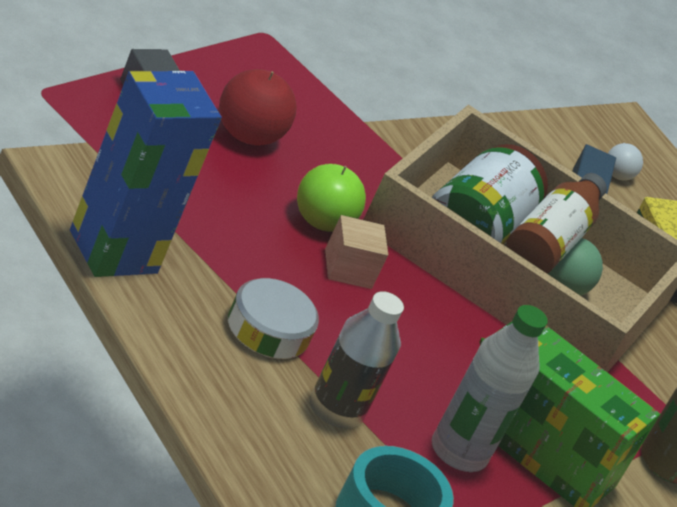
> Depth of the bottle at (491, 393) from the viewer?
A. 3.18 m
B. 1.61 m
C. 1.14 m
D. 2.26 m
D
> I'd like to know the distance between the block at (356, 252) and the point at (211, 383).
A. 0.35 m
B. 0.25 m
B
> At what distance from the camera does the point at (581, 391) appear?
A. 1.26 m
B. 2.30 m
C. 4.22 m
D. 7.73 m
B
> Guess how far the point at (211, 383) is from the lens.
A. 1.02 m
B. 2.29 m
C. 1.53 m
D. 3.42 m
B
> How far is the ball at (580, 268) from where the picture was taken?
A. 10.26 m
B. 2.55 m
C. 5.11 m
D. 20.61 m
B
